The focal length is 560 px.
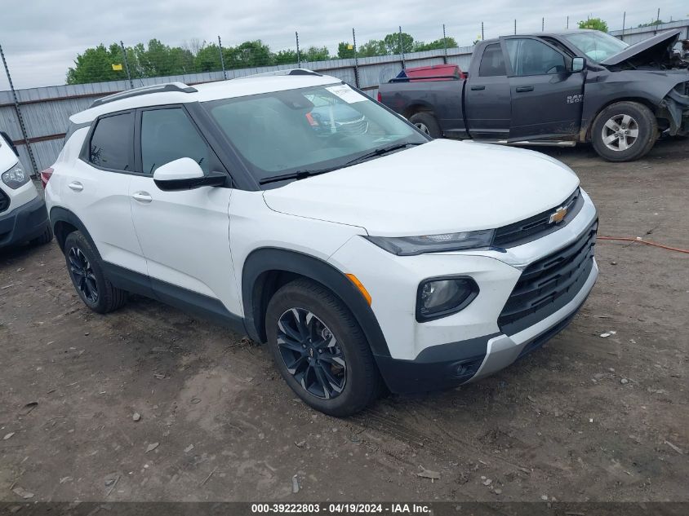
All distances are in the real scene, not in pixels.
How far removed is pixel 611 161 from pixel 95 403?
25.2 feet

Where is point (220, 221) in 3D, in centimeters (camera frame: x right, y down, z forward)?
(-71, -21, 322)

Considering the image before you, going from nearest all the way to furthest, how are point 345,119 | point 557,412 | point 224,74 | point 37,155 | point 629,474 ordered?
1. point 629,474
2. point 557,412
3. point 345,119
4. point 37,155
5. point 224,74

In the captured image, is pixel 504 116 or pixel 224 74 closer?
pixel 504 116

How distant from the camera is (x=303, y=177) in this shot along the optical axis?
3.17 m

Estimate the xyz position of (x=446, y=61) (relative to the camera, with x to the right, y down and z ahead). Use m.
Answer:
(3.84, -7.37, 20.98)

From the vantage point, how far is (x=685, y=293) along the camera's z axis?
13.5 feet

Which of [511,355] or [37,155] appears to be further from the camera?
[37,155]

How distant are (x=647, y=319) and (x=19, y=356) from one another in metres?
4.69

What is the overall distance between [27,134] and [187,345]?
10.7 metres

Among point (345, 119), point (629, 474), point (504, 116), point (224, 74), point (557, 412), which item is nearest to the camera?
point (629, 474)

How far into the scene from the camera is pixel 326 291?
2.82 m

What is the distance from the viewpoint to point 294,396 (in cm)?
342

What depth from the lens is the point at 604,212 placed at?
618cm

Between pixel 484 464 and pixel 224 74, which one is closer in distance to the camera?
pixel 484 464

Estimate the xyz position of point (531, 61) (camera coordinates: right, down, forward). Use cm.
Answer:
(285, -301, 856)

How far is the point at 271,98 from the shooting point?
146 inches

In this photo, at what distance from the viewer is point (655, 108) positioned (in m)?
7.65

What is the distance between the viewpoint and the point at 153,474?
2887 mm

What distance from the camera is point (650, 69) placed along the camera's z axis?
308 inches

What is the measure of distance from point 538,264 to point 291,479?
1.57 meters

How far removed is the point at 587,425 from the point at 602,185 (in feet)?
16.9

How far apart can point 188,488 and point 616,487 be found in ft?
6.54
